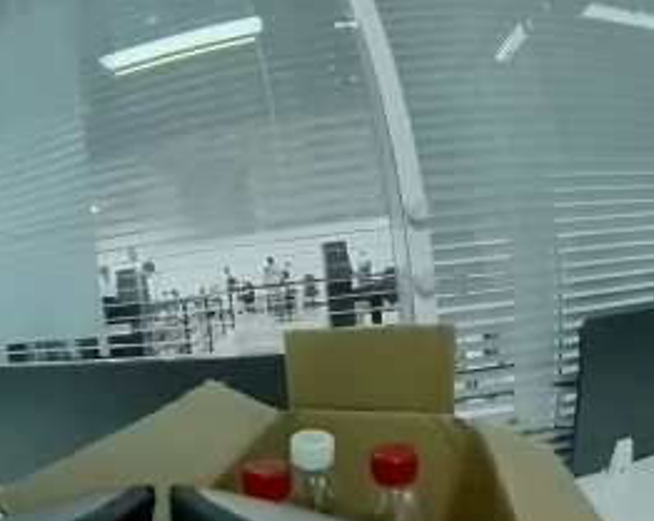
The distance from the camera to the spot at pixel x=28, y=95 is 20.9 inches.
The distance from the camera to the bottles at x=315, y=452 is 10.3 inches.
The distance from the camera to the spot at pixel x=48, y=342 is 20.9 inches.
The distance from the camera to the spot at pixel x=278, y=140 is 22.9 inches.
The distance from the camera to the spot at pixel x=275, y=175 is 22.9 inches.
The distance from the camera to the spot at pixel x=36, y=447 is 17.7 inches.
